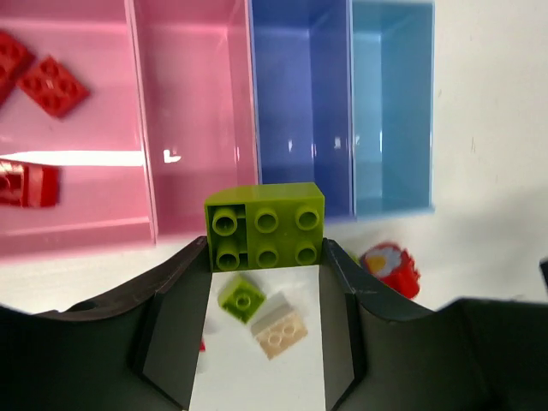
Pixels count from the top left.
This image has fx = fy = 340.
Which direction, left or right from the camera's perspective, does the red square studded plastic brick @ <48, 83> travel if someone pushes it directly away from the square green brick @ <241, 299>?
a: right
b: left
b: left
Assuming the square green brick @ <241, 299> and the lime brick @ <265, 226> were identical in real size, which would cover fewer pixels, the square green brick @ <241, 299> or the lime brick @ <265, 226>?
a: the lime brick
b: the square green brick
b: the square green brick
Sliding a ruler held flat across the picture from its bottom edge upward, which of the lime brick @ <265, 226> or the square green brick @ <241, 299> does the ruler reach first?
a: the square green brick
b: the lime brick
a: the square green brick
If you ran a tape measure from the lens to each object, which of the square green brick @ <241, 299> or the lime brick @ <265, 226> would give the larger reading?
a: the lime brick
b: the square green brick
b: the square green brick
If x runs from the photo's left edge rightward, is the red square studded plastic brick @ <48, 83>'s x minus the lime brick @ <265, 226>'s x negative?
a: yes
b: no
a: yes
